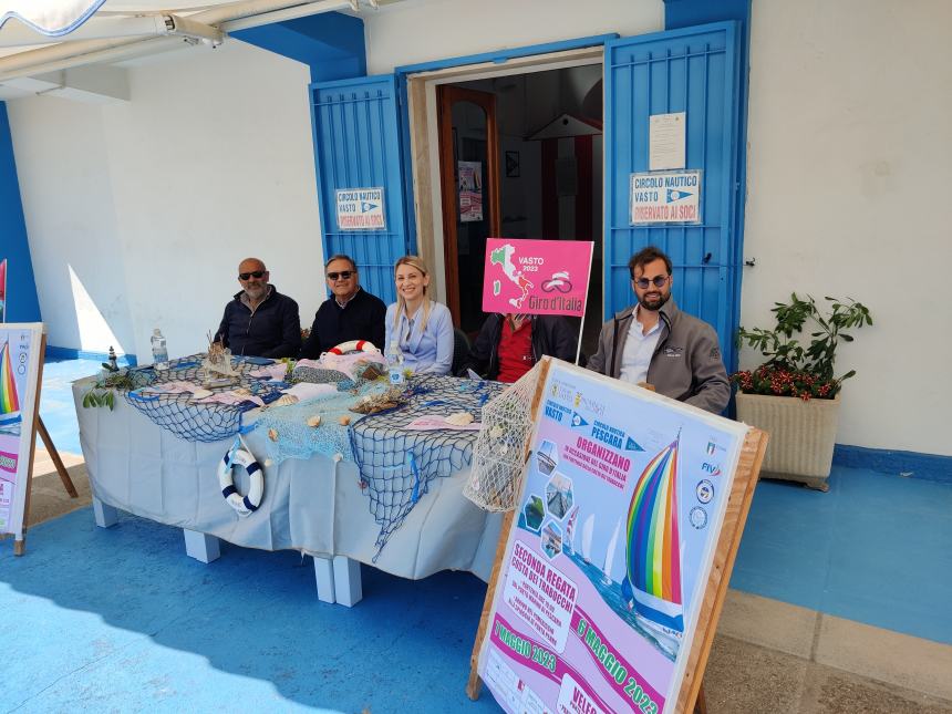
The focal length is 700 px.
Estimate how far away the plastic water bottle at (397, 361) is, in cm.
302.1
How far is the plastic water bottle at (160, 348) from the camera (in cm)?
357.8
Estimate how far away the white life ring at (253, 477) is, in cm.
283.4
